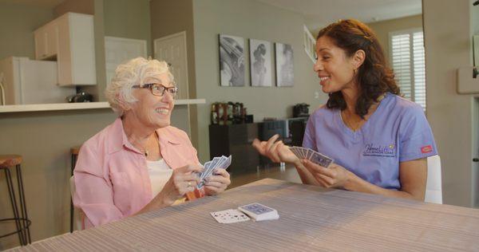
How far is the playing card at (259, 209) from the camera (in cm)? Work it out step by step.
Edge pixels: (239, 207), (272, 211)
Real size ≈ 10.8 cm
Apparent size = √((272 - 239)² + (211 - 207)²) = 33 px
Focal length ≈ 370 px
Distance = focal length · real size / apparent size = 370 · 10.8 / 33 = 121.1 cm
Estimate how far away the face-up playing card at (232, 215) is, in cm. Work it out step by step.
Edge pixels: (210, 213), (250, 219)
Real size ≈ 12.9 cm
Apparent size = √((250 - 210)² + (219 - 213)²) = 40 px
Distance = focal length · real size / apparent size = 370 · 12.9 / 40 = 119.3 cm
